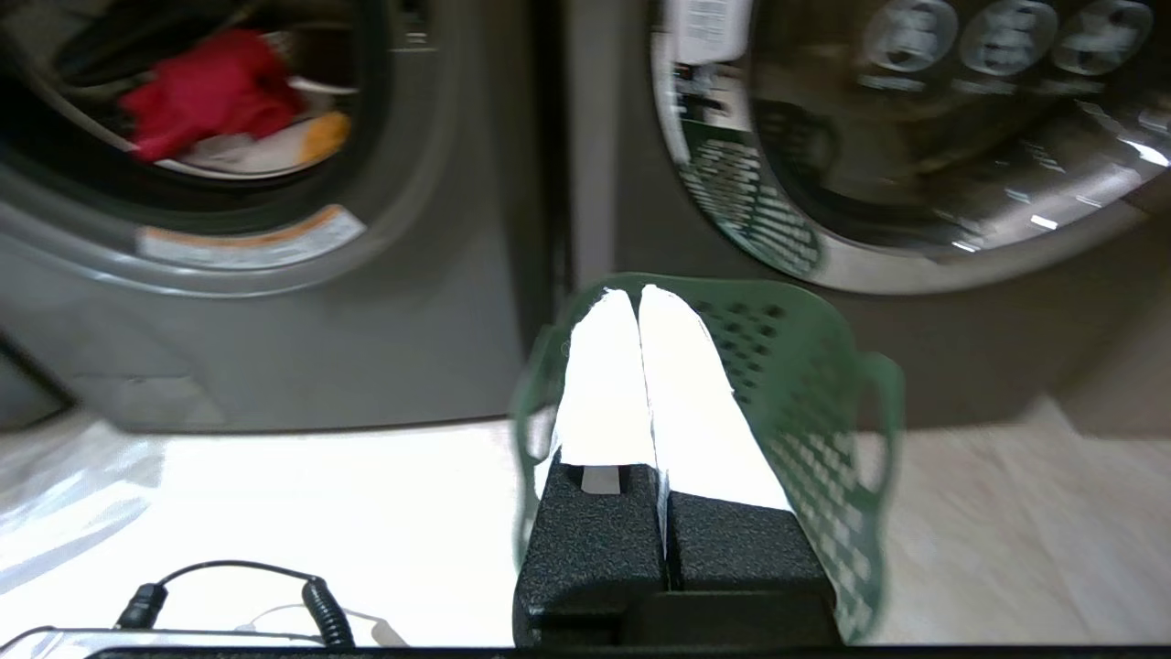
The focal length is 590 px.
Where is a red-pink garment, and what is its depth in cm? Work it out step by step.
Pixel: (217, 92)
Edge pixels: (132, 137), (283, 66)
Size in pixels = √((283 - 132)² + (137 - 66)²) = 167 px
True size ≈ 18.2 cm
Distance from the camera = focal length × true size / size in pixels = 590 × 18.2 / 167 = 64.3 cm
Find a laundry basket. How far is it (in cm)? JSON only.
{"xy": [802, 376], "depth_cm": 66.2}
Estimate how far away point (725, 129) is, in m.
0.50
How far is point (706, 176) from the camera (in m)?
0.53
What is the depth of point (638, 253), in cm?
62.1
